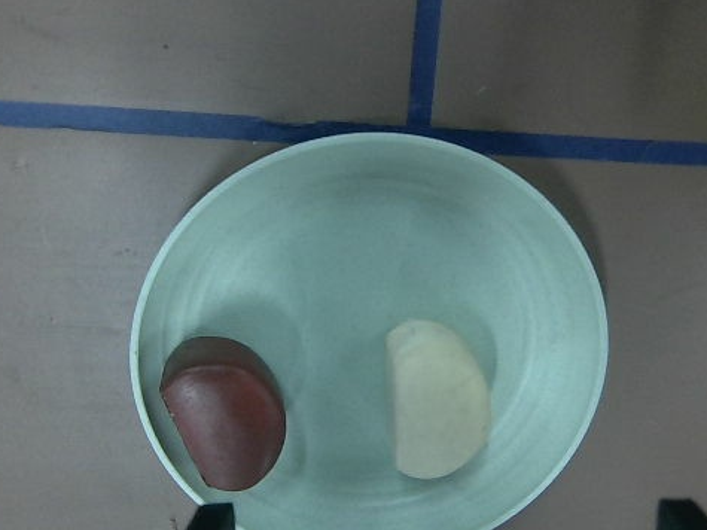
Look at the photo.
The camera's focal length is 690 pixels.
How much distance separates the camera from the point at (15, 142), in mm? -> 278mm.
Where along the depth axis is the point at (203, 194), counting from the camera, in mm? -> 288mm.
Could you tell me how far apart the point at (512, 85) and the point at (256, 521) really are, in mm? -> 222mm.
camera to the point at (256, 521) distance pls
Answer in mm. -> 316mm.
